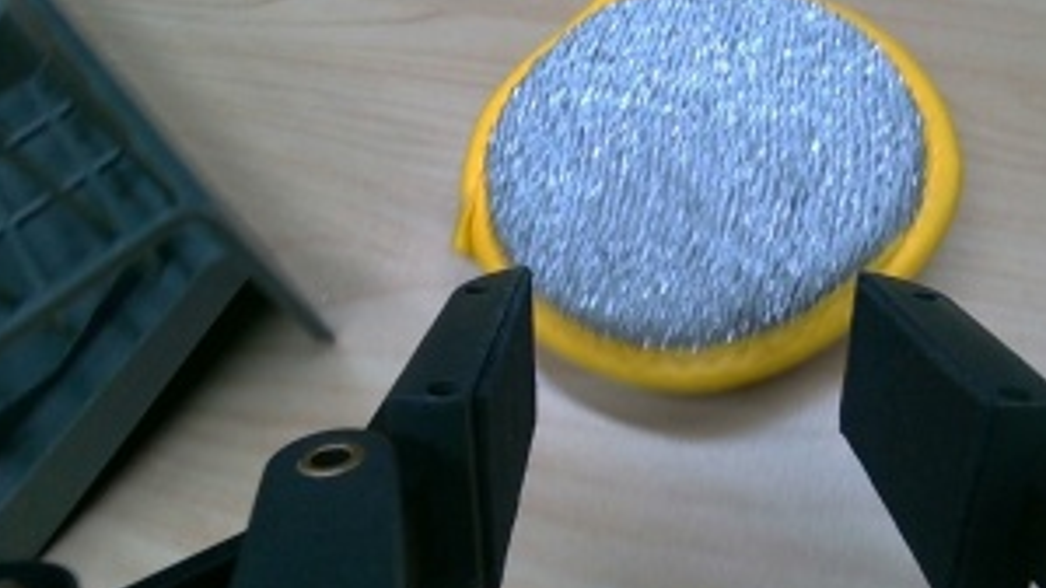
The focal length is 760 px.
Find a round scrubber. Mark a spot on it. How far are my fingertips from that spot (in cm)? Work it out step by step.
Where the fingertips would meet: pixel (688, 362), depth ≈ 11.2 cm
Round scrubber: pixel (715, 159), depth ≈ 16.6 cm
Ahead = object depth - fingertip depth = 16.6 - 11.2 = 5.4 cm
Right of the fingertips ≈ 1.0 cm
Down from the fingertips ≈ -4.0 cm
Total distance = √(ahead² + right² + down²) = √(5.4² + 1.0² + (-4.0)²) = 6.8 cm
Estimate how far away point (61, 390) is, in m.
0.166
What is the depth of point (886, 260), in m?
0.159
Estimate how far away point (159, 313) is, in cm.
16.0
